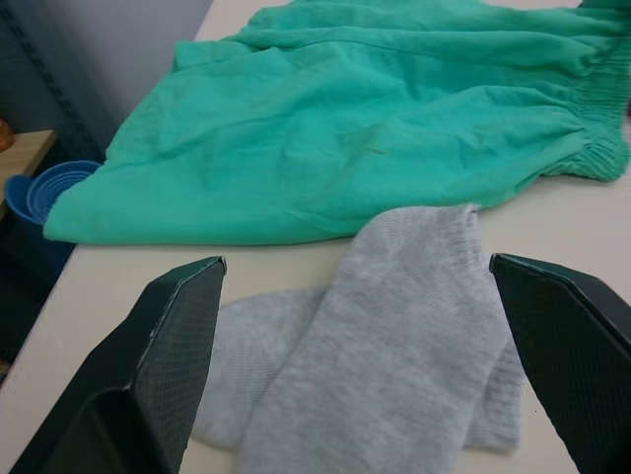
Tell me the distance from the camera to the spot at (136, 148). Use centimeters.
30.3 cm
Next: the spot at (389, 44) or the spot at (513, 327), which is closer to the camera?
the spot at (513, 327)
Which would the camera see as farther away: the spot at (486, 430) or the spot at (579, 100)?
the spot at (579, 100)
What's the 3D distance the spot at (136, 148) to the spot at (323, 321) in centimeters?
21.7 cm
